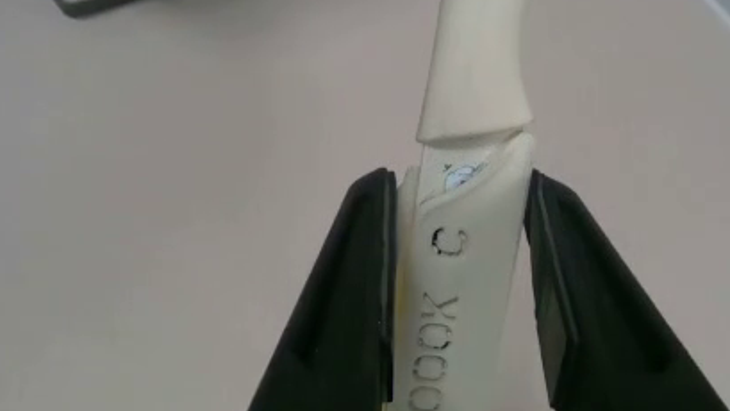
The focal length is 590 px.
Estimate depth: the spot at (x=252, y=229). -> about 31.2 cm
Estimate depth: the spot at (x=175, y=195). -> about 31.0 cm
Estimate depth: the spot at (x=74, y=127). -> about 31.3 cm
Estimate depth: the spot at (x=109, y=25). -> about 34.0 cm
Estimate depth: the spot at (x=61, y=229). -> about 29.3 cm
